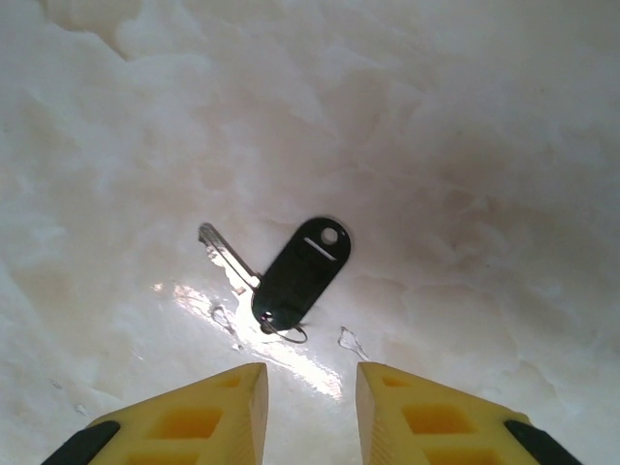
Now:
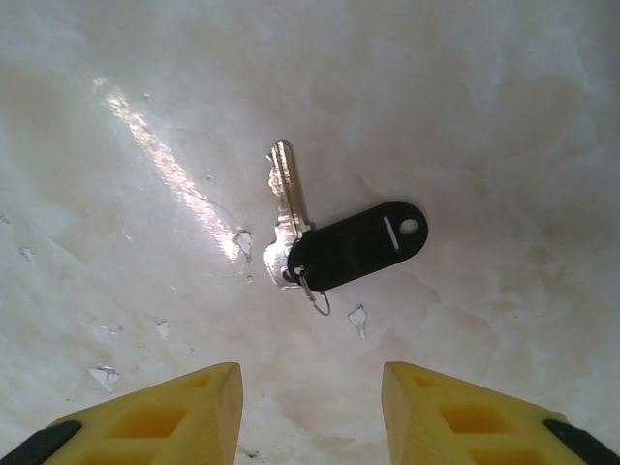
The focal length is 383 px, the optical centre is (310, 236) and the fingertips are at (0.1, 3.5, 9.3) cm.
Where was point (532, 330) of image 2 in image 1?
[516, 271]
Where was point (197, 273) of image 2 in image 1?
[199, 364]
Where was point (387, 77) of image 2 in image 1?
[243, 143]
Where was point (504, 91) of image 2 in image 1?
[325, 103]
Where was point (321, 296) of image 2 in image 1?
[300, 334]
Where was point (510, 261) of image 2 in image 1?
[436, 218]
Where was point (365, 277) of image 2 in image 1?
[324, 296]
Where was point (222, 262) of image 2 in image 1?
[212, 344]
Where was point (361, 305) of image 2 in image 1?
[343, 327]
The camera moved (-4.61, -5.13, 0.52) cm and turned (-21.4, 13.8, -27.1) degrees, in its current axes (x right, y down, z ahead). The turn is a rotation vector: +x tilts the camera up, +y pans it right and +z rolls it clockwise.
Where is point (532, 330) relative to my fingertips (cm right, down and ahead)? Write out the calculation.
In image 1: (516, 271)
Lens distortion: small
With the camera's turn undone = (516, 271) rotated by (21.4, -13.8, 27.1) degrees = (408, 196)
Disparity in y = 196 − 330 = -134 px
Pixels from centre = 196 − 236 = -40 px
Depth = (focal length × move down − pixels from centre × move ahead) ÷ disparity = (383 × (-5.13) − (-40) × 0.52) ÷ (-134) = (-1964.79 − (-20.8)) ÷ (-134) = -1943.99 ÷ (-134) = 14.5 cm
Right of the camera = (x − centre x) × depth ÷ focal length = (532 − 310) × 14.5 ÷ 383 = 8.4 cm
Down from the camera = (y − centre y) × depth ÷ focal length = (330 − 236) × 14.5 ÷ 383 = 3.6 cm
From the fingertips = (right, down, depth) − fingertips = (8.4, 3.6, 14.5) − (0.1, 3.5, 9.3) = (8.3, 0.1, 5.2) cm
Between the fingers? no
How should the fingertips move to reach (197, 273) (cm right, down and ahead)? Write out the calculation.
In image 1: (199, 364)
Lens distortion: small
With the camera's turn undone = (199, 364) rotated by (21.4, -13.8, 27.1) degrees = (79, 134)
Disparity in y = 134 − 273 = -139 px
Pixels from centre = 134 − 236 = -102 px
Depth = (focal length × move down − pixels from centre × move ahead) ÷ disparity = (383 × (-5.13) − (-102) × 0.52) ÷ (-139) = (-1964.79 − (-53.04)) ÷ (-139) = -1911.75 ÷ (-139) = 13.8 cm
Right of the camera = (x − centre x) × depth ÷ focal length = (197 − 310) × 13.8 ÷ 383 = -4.1 cm
Down from the camera = (y − centre y) × depth ÷ focal length = (273 − 236) × 13.8 ÷ 383 = 1.3 cm
From the fingertips = (right, down, depth) − fingertips = (-4.1, 1.3, 13.8) − (0.1, 3.5, 9.3) = (-4.2, -2.2, 4.5) cm
Between the fingers? no
